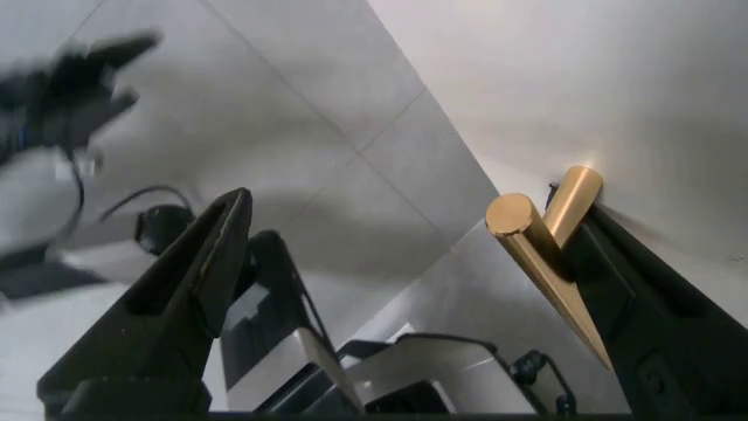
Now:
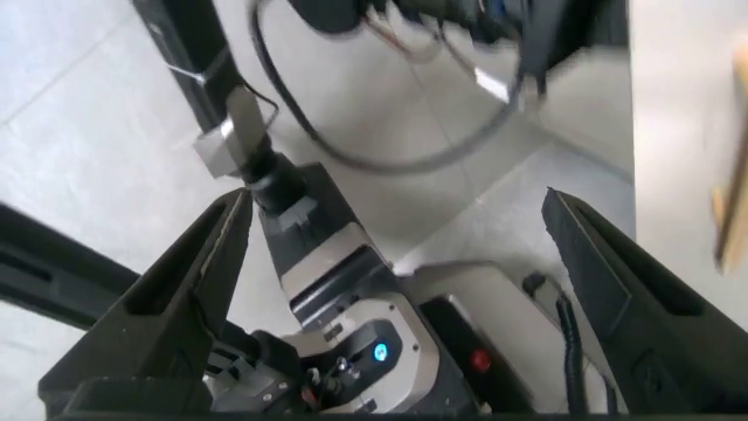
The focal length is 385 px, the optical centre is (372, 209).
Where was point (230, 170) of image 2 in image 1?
hidden
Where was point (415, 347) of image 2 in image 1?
out of view
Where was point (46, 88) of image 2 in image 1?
out of view
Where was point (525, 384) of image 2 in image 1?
out of view
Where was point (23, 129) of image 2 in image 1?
out of view
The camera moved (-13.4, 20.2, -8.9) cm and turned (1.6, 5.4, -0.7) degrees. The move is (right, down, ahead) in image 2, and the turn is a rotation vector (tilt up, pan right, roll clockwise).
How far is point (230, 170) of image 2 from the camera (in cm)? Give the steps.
In image 1: hidden, so can't triangulate
Depth ≈ 58.8 cm
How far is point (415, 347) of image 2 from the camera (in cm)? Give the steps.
In image 1: out of view, so can't triangulate
Depth ≈ 45.5 cm
